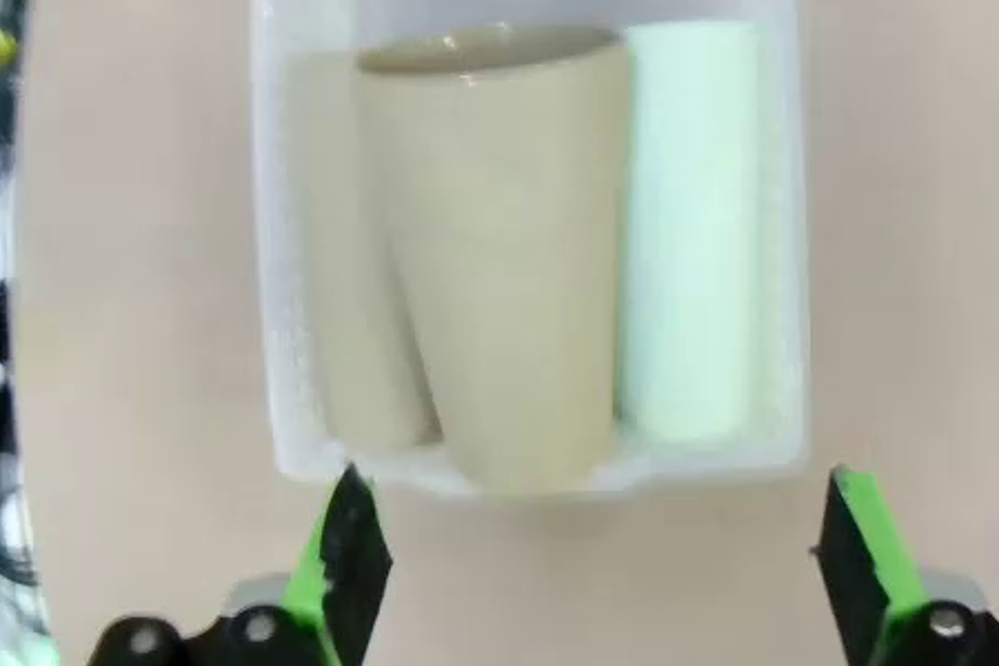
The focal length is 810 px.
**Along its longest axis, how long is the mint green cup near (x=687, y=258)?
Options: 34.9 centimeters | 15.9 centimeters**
15.9 centimeters

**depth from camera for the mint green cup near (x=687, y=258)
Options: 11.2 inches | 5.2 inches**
11.2 inches

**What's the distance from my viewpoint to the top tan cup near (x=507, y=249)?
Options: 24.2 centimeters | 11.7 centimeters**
24.2 centimeters

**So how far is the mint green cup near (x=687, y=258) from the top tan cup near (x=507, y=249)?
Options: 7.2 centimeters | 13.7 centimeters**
7.2 centimeters

